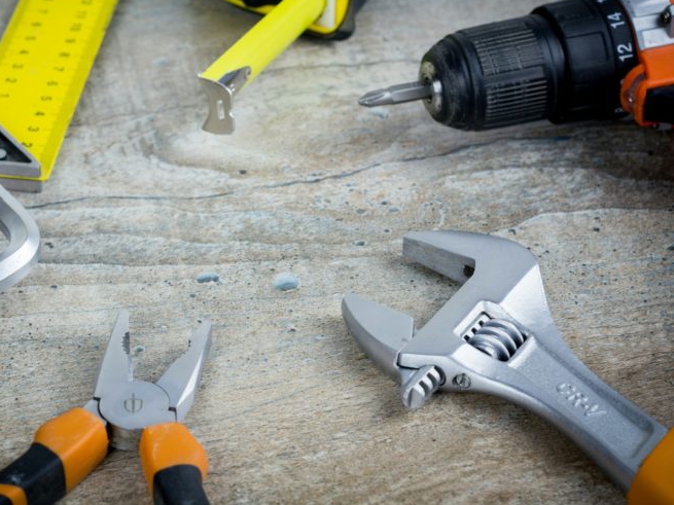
What's the range from the camera to the black drill housing at pixel column 534, row 67?
Answer:
0.662 metres.
Along the viewing direction, how far away is the spot at pixel column 267, row 123?
Answer:
0.712 metres.
Please tell me the depth of the spot at pixel column 77, row 46 as seen from the camera.
Answer:
0.740 metres.
I'd like the distance from the camera to the spot at pixel column 64, row 394.
Answer:
0.595 metres.
